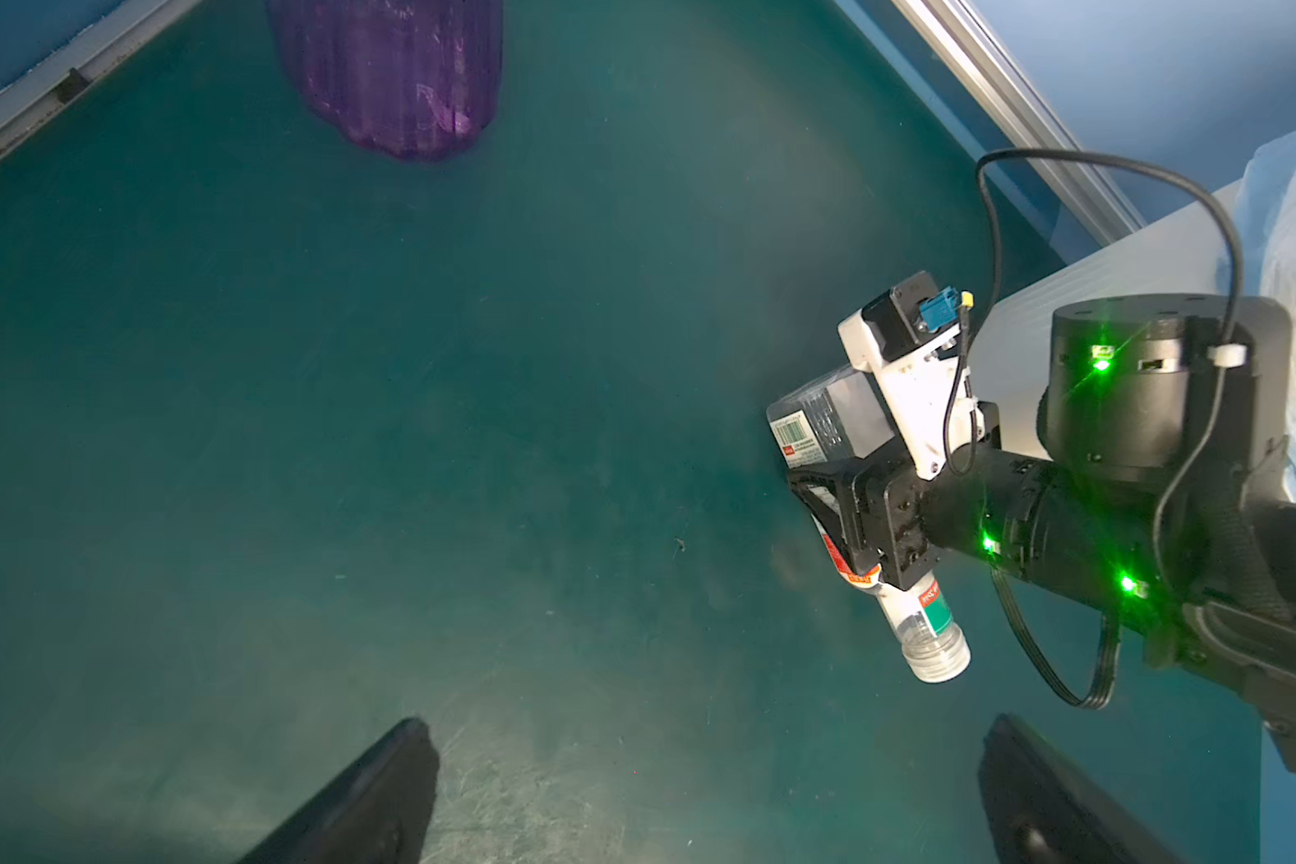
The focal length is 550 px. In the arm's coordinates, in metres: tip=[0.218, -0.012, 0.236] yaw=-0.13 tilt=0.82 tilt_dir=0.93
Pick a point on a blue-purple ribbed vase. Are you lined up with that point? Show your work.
Blue-purple ribbed vase: at (384, 19)
Going straight down, the gripper lands at: (497, 610)
Error right in the picture: about -0.075 m
Error up in the picture: about 0.233 m
Picture right, in the arm's axes = (cos(yaw), sin(yaw)) = (cos(-0.13), sin(-0.13)) = (0.992, -0.130)
Picture up, in the arm's axes = (-sin(yaw), cos(yaw)) = (0.130, 0.992)
Move = error right * picture right + error up * picture up = -0.075 * (0.992, -0.130) + 0.233 * (0.130, 0.992) = (-0.044, 0.241) m
Target = tip + move = (0.218, -0.012) + (-0.044, 0.241) = (0.174, 0.229) m
Length of the move = sqrt((-0.044)^2 + 0.241^2) = 0.245 m
Lined up (within 0.02 m)? 0.245 >= 0.02, so no
